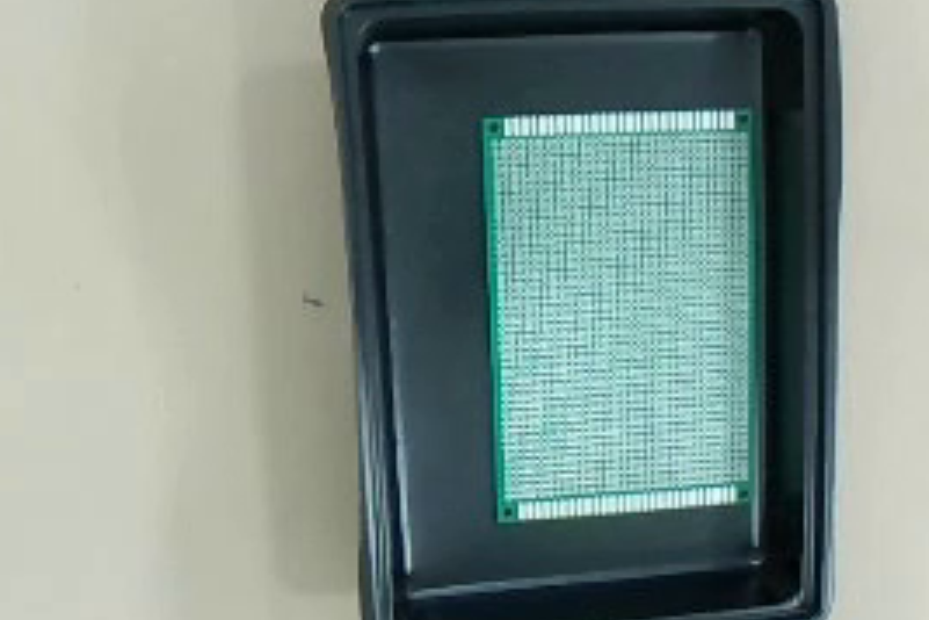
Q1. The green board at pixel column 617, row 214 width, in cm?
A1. 7.9 cm

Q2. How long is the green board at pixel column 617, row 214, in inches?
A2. 4.7 in

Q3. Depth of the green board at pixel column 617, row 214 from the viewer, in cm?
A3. 35.3 cm

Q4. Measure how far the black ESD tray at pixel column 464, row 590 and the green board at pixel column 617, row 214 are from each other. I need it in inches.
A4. 4.7 in

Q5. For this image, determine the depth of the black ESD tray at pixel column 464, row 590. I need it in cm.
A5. 37.5 cm

